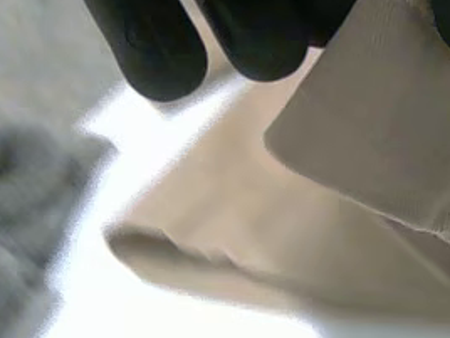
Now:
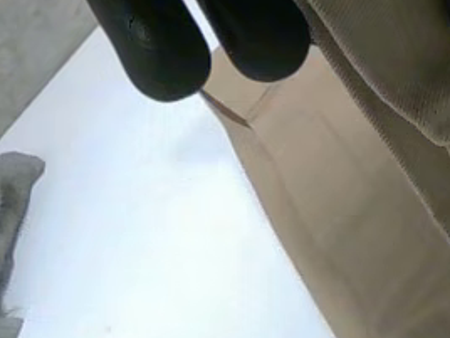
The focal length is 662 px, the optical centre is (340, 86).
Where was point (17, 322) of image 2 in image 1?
[58, 303]
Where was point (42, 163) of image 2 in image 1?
[112, 145]
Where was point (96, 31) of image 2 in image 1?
hidden
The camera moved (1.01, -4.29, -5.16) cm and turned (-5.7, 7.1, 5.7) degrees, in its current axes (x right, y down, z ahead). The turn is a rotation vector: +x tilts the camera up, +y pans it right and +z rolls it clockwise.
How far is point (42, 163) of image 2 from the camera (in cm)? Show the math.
Match in image 1: (112, 145)
Lens distortion: small
With the camera's turn undone = (112, 145) rotated by (5.7, -7.1, -5.7) degrees = (22, 108)
Disparity in y = 108 - 163 = -55 px
Pixels from centre = 108 - 86 = 22 px
Depth = (focal length * move down - pixels from centre * move ahead) / disparity = (662 * (-4.29) - 22 * (-5.16)) / (-55) = (-2839.98 - (-113.52)) / (-55) = -2726.46 / (-55) = 49.6 cm
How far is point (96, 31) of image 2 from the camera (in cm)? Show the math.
Match in image 1: hidden, so can't triangulate
Estimated depth ≈ 63.8 cm
